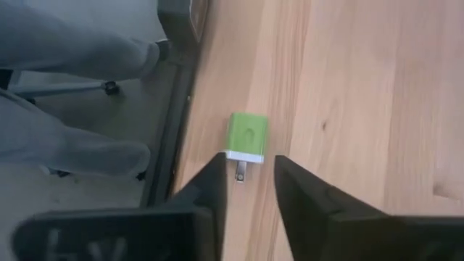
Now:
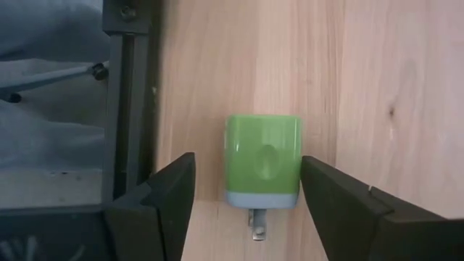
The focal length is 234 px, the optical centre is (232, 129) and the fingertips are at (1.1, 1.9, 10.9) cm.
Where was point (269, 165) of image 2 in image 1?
[249, 138]
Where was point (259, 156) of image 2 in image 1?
[244, 133]
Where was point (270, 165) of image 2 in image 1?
[250, 138]
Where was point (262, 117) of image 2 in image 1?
[249, 115]
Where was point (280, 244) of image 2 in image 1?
[253, 186]
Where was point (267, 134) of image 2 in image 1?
[250, 123]
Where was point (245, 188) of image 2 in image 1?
[235, 148]
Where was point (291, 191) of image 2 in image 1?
[260, 153]
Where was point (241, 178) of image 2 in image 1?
[233, 143]
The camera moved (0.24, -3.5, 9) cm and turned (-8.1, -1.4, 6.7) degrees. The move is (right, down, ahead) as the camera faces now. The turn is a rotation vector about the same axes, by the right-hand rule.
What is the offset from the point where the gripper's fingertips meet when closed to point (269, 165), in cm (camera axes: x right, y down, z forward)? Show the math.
In image 1: (249, 138)
Lens distortion: small
Without the rotation = (249, 138) rotated by (8.1, 1.4, -6.7) degrees = (254, 102)
Shift in y = 102 − 165 = -63 px
Pixels from centre = 102 − 129 = -27 px
Depth = (focal length × move down − pixels from centre × move ahead) / shift = (234 × (-3.5) − (-27) × 9) / (-63) = (-819 − (-243)) / (-63) = -576 / (-63) = 9.1 cm
Right of the camera = (x − centre x) × depth / focal length = (269 − 232) × 9.1 / 234 = 1.4 cm
Down from the camera = (y − centre y) × depth / focal length = (165 − 129) × 9.1 / 234 = 1.4 cm
Offset = (right, down, depth) − fingertips = (1.4, 1.4, 9.1) − (1.1, 1.9, 10.9) = (0.3, -0.5, -1.8) cm
Between the fingers? maybe
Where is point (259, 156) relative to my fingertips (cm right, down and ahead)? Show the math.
In image 1: (244, 133)
Lens distortion: small
Without the rotation = (244, 133) rotated by (8.1, 1.4, -6.7) degrees = (248, 98)
Shift in y = 98 − 156 = -58 px
Pixels from centre = 98 − 129 = -31 px
Depth = (focal length × move down − pixels from centre × move ahead) / shift = (234 × (-3.5) − (-31) × 9) / (-58) = (-819 − (-279)) / (-58) = -540 / (-58) = 9.3 cm
Right of the camera = (x − centre x) × depth / focal length = (259 − 232) × 9.3 / 234 = 1.1 cm
Down from the camera = (y − centre y) × depth / focal length = (156 − 129) × 9.3 / 234 = 1.1 cm
Offset = (right, down, depth) − fingertips = (1.1, 1.1, 9.3) − (1.1, 1.9, 10.9) = (0.0, -0.8, -1.6) cm
Between the fingers? maybe
